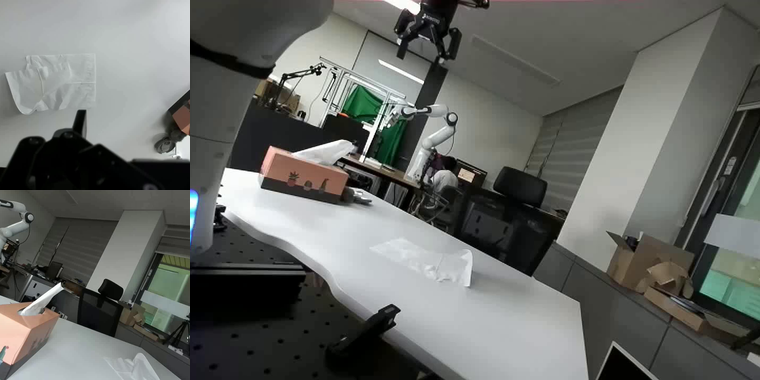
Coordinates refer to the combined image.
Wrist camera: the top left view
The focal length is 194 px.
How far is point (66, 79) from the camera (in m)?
0.652
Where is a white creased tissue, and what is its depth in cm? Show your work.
Location: (54, 84)
Edges: (9, 86), (96, 79)
Apparent size = sqrt((96 - 9)**2 + (86 - 79)**2) = 87 px
Real size ~ 28.6 cm
Distance = focal length * real size / apparent size = 194 * 28.6 / 87 = 63.8 cm
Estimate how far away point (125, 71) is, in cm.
65.8
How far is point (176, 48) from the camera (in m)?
0.627
